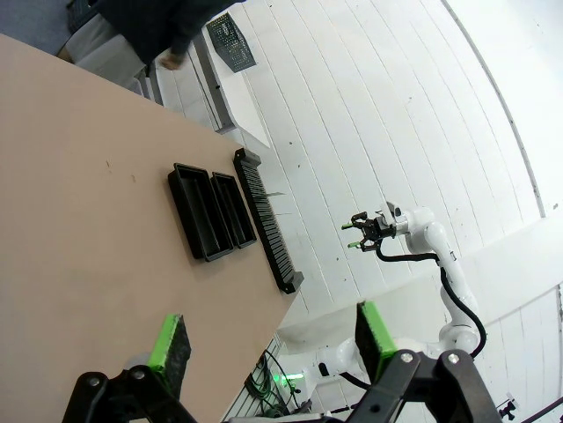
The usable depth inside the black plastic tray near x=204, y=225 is 26mm.
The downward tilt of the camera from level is 12 degrees.
